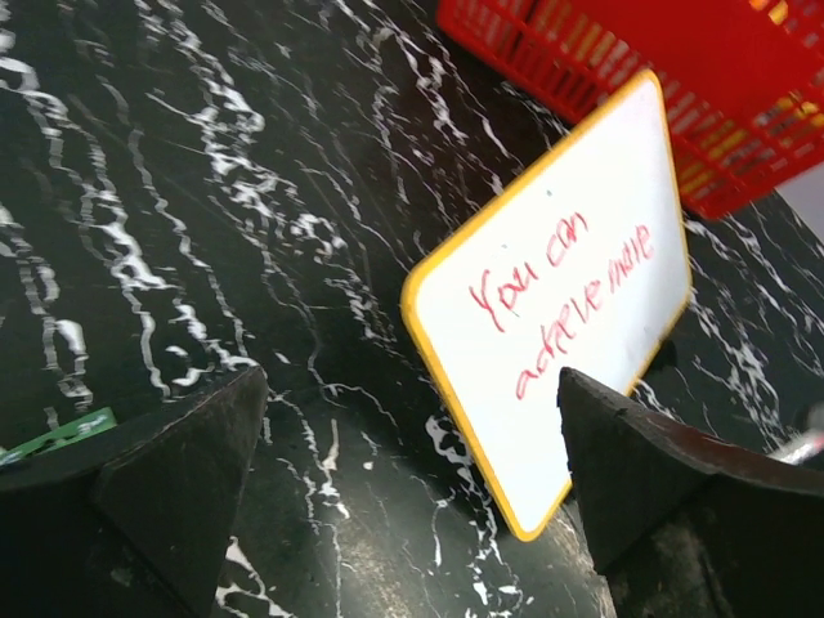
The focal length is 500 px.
By how much should the gripper move forward to bring its tips level with the whiteboard near (568, 273)? Give it in meters. Number only. 0.148
Estimate how far the whiteboard near (568, 273) sits to the left or right of the gripper tips. Give it in meters. Number only. Count right as positive. +0.100
